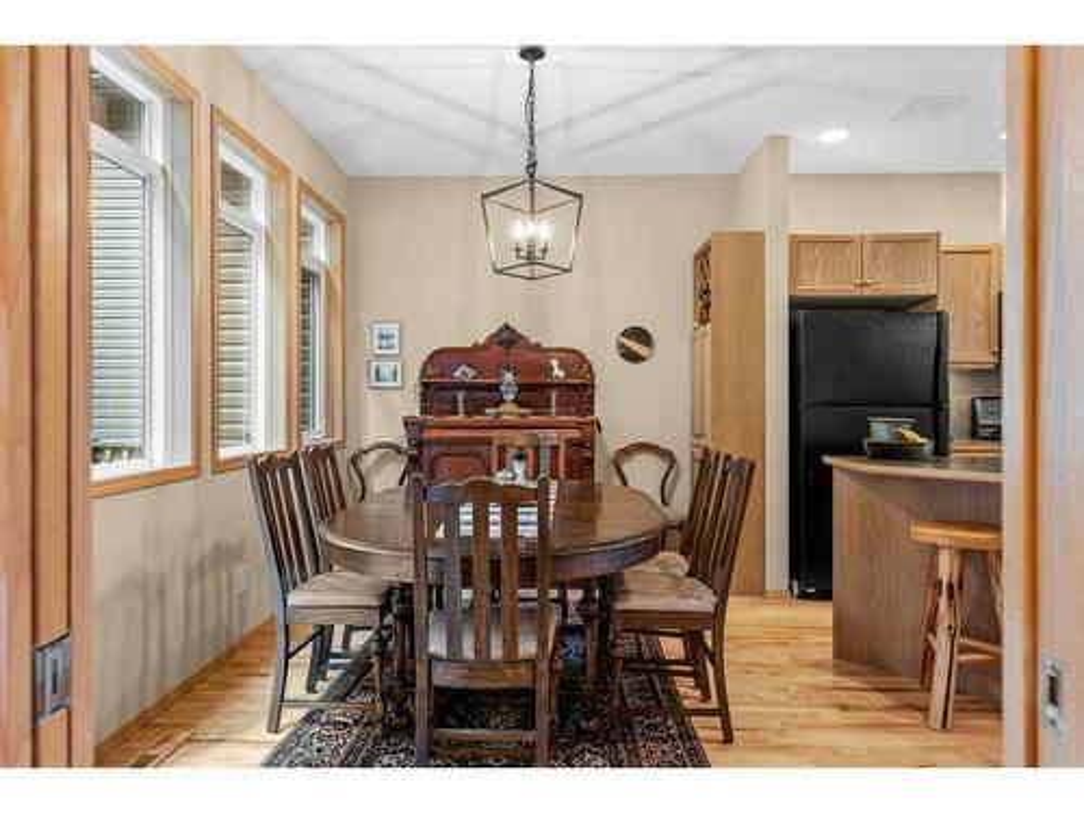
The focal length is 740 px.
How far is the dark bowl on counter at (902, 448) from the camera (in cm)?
331.8
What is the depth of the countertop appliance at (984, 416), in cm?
524.2
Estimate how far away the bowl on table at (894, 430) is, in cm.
343.7
